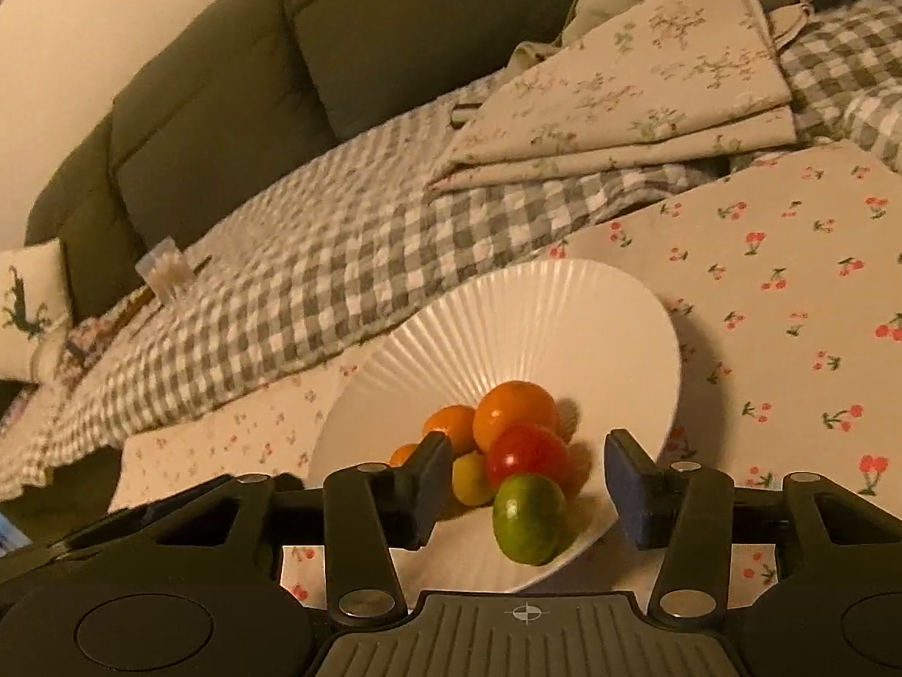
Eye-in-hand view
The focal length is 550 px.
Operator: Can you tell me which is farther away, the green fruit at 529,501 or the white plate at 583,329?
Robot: The white plate.
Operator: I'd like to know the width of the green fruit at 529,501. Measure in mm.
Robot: Approximately 27 mm.
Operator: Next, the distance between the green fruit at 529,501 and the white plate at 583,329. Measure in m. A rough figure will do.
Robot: Approximately 0.13 m.
